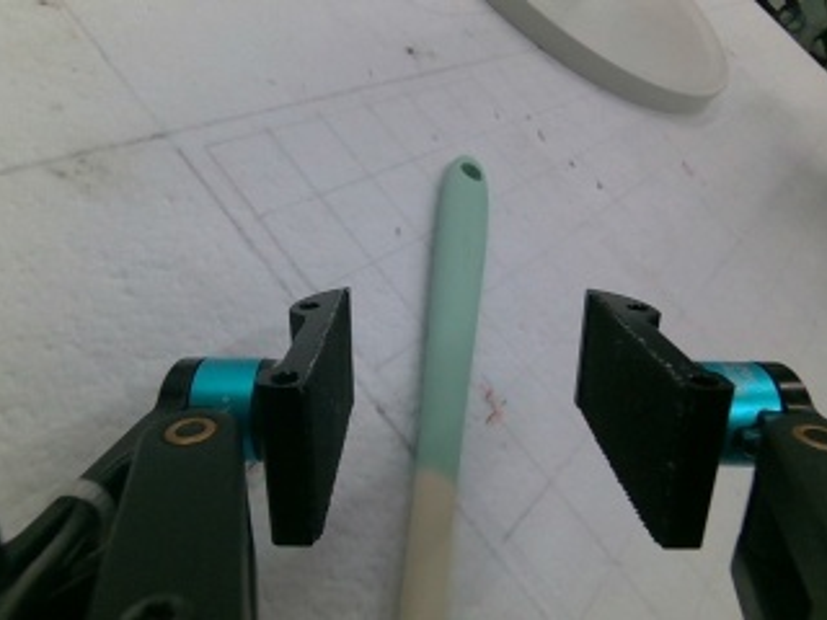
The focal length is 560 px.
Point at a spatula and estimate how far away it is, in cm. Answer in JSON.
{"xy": [453, 337], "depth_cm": 14.4}
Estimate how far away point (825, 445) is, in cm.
6.4
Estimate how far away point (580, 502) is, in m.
0.140
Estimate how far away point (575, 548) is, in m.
0.133
